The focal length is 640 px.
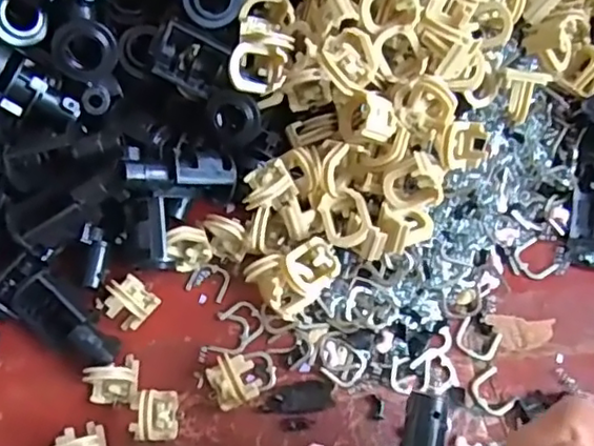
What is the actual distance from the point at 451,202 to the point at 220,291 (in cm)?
11.9

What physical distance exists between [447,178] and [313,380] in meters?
0.113

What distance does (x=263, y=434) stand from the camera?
0.293 meters

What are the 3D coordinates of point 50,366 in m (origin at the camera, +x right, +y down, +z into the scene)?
(-0.115, 0.067, 0.300)

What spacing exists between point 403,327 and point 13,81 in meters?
0.206

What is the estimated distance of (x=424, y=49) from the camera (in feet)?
0.965

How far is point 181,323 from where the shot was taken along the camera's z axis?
30.9 centimetres

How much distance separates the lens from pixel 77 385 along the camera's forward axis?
0.970ft

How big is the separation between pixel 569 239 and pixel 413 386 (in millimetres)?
106

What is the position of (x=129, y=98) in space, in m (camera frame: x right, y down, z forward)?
(-0.084, -0.063, 0.322)

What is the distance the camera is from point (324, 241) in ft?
0.987

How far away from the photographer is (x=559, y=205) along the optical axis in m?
0.321

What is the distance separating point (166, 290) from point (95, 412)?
0.064m

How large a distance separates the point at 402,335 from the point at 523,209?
0.089 meters

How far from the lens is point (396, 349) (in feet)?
0.981

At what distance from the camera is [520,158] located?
0.317 meters

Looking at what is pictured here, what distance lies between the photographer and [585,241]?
1.044 feet

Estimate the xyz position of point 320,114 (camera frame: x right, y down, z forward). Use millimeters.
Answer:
(11, -53, 315)
